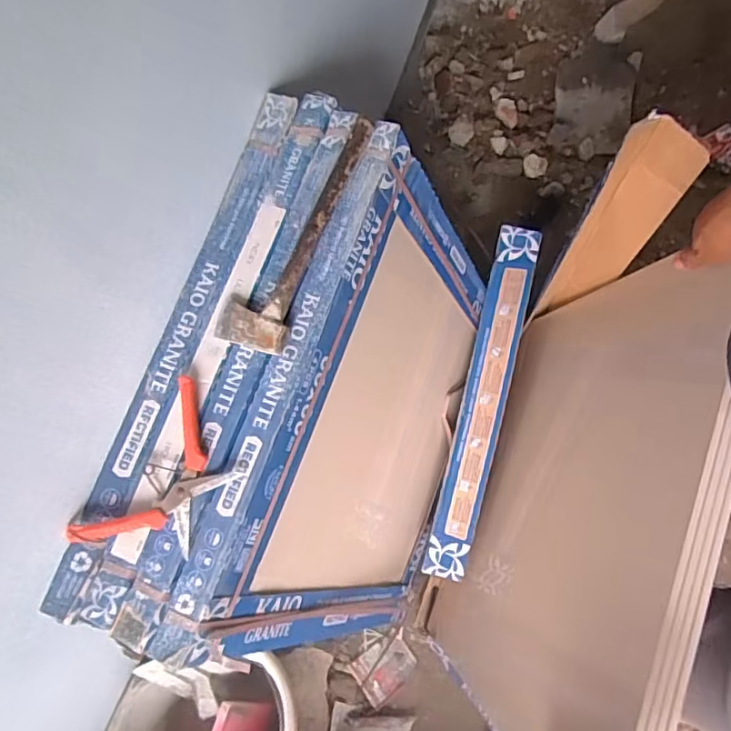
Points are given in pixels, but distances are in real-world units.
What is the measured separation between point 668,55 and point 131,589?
1465 mm

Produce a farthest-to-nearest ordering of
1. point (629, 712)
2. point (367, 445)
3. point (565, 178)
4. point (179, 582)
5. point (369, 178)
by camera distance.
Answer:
point (565, 178) → point (367, 445) → point (629, 712) → point (369, 178) → point (179, 582)

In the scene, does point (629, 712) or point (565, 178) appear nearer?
point (629, 712)

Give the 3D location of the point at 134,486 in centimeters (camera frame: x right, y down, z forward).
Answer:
(-23.3, 12.2, 57.9)

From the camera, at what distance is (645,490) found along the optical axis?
90.4 cm

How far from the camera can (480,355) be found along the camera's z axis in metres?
0.955

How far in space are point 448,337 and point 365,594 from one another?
0.461 metres

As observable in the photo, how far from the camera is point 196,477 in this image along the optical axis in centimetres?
57.2

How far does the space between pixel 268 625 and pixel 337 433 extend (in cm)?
40.8

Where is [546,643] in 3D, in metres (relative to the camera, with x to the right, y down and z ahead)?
(0.283, 0.434, 0.899)

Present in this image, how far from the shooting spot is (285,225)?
628 millimetres

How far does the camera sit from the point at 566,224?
3.911 feet

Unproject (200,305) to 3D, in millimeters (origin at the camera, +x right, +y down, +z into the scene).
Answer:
(-178, -65, 621)

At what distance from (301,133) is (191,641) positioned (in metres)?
0.544

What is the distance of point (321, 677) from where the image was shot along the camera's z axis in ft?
3.335

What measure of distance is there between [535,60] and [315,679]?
4.430 ft

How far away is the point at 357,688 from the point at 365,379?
0.556m

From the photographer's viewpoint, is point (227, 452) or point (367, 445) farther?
point (367, 445)

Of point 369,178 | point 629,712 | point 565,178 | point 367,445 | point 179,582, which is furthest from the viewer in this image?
point 565,178

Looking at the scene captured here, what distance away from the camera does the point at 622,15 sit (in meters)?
1.104

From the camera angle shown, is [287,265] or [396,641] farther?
[396,641]

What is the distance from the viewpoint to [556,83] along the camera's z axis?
50.52 inches

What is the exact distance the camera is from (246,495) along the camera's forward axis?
1.900 feet
